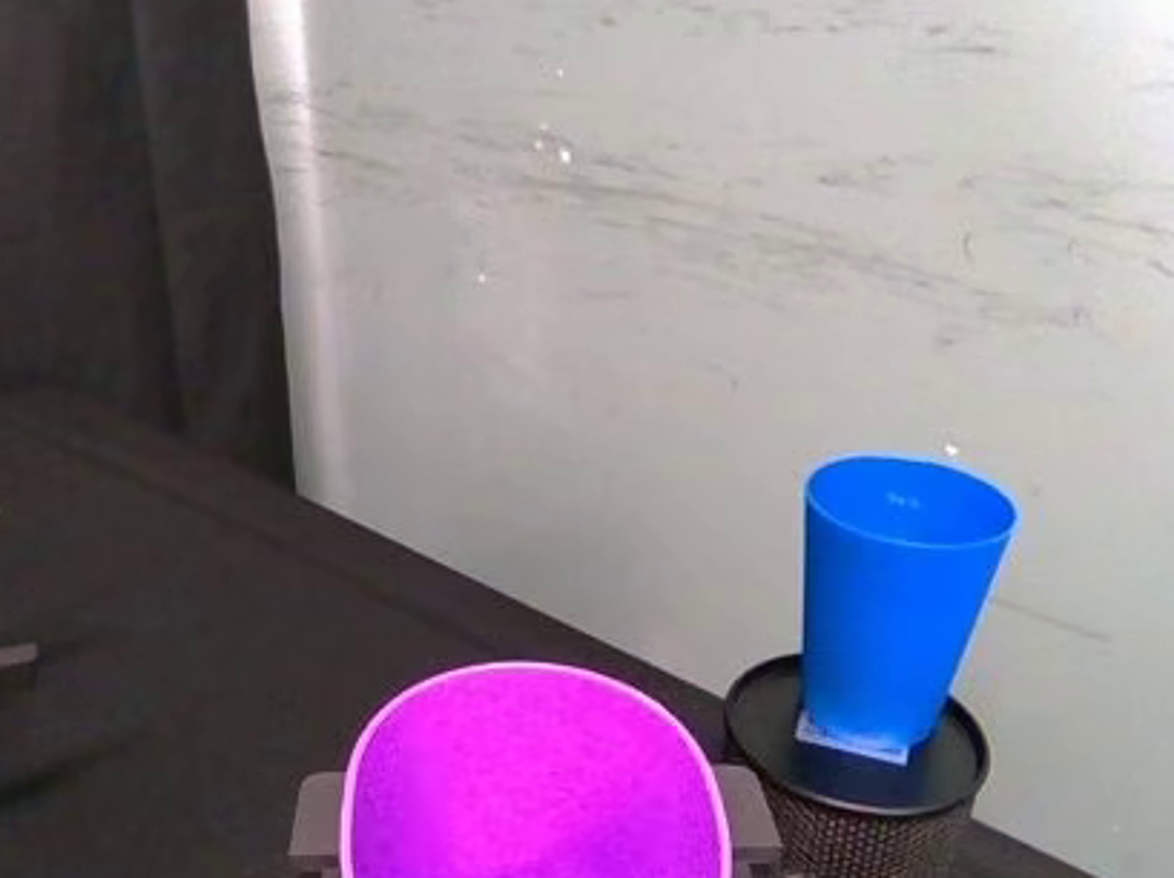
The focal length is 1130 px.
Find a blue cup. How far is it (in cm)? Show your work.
Location: (897, 649)
Opposite edges: (900, 748), (913, 461)
Size in the image = √((913 − 900)² + (748 − 461)²) = 287 px
Actual size ≈ 9.5 cm
Depth = focal length × actual size ÷ size in the image = 1130 × 9.5 ÷ 287 = 37.4 cm
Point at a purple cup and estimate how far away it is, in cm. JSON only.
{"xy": [535, 824], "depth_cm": 17.2}
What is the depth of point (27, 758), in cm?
50.7
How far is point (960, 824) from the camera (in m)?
0.352
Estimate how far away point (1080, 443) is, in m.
0.645
